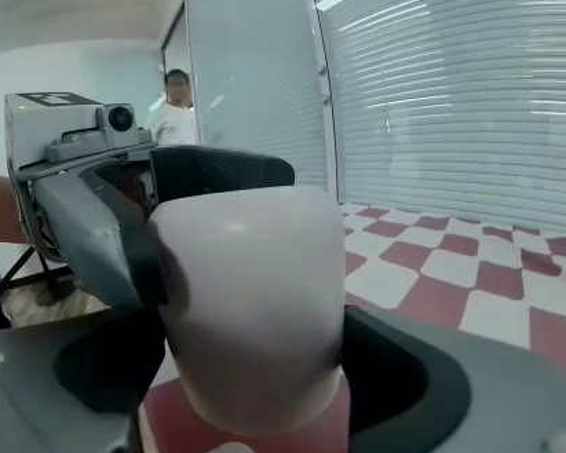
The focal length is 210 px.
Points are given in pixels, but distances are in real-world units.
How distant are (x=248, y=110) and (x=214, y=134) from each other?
0.397m

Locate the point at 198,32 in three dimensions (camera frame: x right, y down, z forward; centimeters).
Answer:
(-51.4, -126.8, 96.3)

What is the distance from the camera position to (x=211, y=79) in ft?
3.325

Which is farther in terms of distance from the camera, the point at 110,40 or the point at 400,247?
the point at 110,40

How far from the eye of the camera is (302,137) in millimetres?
697

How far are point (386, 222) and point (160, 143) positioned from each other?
1631 millimetres

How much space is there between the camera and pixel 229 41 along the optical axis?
0.803 metres

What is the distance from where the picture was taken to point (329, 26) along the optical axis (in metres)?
0.477

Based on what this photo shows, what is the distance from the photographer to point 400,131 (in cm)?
47.2

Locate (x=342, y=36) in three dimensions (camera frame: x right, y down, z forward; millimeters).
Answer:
(191, -546, 468)

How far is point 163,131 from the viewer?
1363 millimetres

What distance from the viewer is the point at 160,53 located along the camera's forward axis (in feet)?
5.275

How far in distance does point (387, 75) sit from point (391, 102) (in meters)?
0.074

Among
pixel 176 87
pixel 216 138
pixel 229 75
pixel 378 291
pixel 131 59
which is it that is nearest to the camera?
pixel 378 291

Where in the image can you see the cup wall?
[251,299]

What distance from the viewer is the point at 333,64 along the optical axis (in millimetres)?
522

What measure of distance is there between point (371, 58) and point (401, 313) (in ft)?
1.972

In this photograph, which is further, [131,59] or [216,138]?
[131,59]
